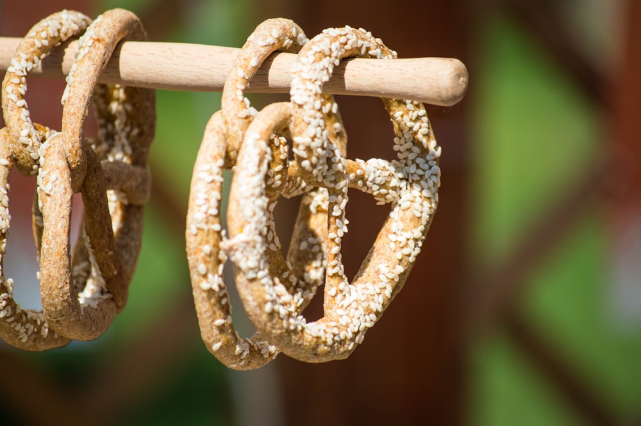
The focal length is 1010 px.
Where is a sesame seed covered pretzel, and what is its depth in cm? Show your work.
Position in the image: (275, 185)
Edges: (240, 367), (265, 21)
Apparent size = sqrt((265 - 240)**2 + (367 - 21)**2) = 347 px
Real size ~ 10.0 cm
Distance = focal length * real size / apparent size = 1010 * 10.0 / 347 = 29.1 cm
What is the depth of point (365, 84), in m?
0.297
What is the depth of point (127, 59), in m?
0.320
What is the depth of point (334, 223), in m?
0.308
